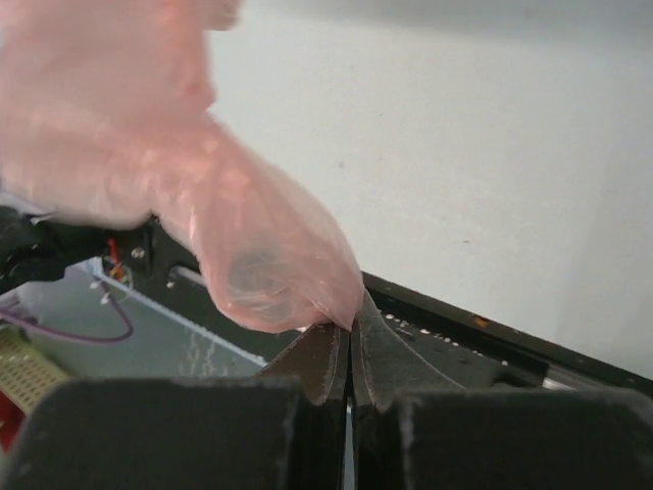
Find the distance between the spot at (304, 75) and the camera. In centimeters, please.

35.5

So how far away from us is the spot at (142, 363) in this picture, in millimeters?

650

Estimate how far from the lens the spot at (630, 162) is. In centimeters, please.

25.0

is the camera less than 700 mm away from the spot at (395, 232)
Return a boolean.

true

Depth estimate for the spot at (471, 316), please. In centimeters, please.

34.4

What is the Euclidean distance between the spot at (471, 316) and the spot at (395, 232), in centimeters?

9.1

